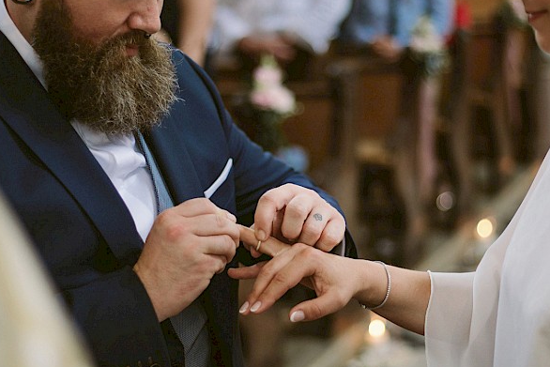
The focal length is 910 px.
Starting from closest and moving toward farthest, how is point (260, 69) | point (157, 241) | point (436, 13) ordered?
1. point (157, 241)
2. point (260, 69)
3. point (436, 13)

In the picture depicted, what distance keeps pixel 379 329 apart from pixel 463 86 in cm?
283

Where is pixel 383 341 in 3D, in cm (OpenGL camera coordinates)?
(59, -85, -488)

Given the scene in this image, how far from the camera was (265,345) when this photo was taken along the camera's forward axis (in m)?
4.08

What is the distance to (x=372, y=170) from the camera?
18.6ft

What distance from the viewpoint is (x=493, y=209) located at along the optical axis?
6.94m

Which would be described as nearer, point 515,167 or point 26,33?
point 26,33

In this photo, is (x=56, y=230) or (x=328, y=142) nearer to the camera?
(x=56, y=230)

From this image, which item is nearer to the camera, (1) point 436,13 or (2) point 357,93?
(2) point 357,93

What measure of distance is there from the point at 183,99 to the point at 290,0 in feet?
15.7

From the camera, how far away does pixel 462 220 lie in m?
6.43

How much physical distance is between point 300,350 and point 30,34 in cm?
334

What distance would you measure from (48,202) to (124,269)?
0.53ft

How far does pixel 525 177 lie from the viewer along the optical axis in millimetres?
7779

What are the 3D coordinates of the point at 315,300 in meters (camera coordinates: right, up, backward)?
(0.07, -0.21, -1.65)

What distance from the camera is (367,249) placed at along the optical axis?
5.55 metres

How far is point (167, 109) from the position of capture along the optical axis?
1.68m

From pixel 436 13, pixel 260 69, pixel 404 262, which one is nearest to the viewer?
pixel 260 69

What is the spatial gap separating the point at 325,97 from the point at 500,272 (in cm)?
304

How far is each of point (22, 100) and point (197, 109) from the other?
41 centimetres

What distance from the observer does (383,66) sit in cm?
558

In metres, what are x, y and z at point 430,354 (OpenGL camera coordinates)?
(0.30, -0.33, -1.75)

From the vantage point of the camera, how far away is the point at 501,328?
5.24ft
